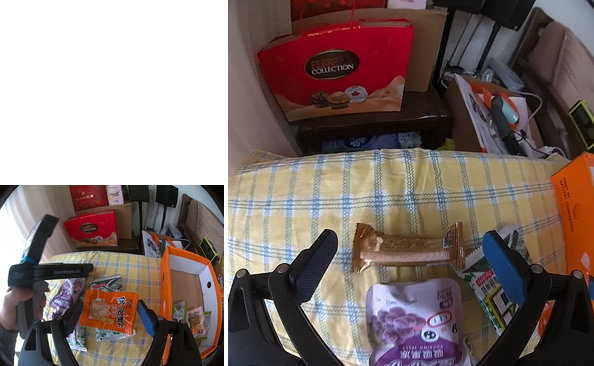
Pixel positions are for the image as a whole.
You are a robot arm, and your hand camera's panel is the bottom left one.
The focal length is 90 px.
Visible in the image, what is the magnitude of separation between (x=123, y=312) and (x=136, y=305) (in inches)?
0.75

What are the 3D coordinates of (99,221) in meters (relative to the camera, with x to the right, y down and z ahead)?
(-0.056, -0.306, 0.399)

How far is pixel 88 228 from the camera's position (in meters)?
0.44

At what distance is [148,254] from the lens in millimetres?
412

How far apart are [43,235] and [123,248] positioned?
50.0 centimetres

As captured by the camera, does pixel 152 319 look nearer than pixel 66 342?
No

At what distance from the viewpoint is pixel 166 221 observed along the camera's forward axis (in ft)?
1.99

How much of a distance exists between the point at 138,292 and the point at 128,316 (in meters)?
0.10

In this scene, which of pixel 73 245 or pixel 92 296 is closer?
pixel 92 296

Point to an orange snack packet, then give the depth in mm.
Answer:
(109, 310), 106 mm

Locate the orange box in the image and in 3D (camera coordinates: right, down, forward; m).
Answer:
(165,282), at (0.105, 0.009, 0.139)

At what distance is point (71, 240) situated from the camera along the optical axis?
536 millimetres

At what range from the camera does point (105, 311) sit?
0.10 m

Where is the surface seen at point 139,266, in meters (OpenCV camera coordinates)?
(0.079, -0.030, 0.222)

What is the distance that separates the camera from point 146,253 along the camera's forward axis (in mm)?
415

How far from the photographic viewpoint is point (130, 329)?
91mm

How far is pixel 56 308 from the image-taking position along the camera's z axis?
160 millimetres

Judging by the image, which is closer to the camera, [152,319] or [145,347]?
[152,319]

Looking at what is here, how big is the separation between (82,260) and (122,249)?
34.2cm
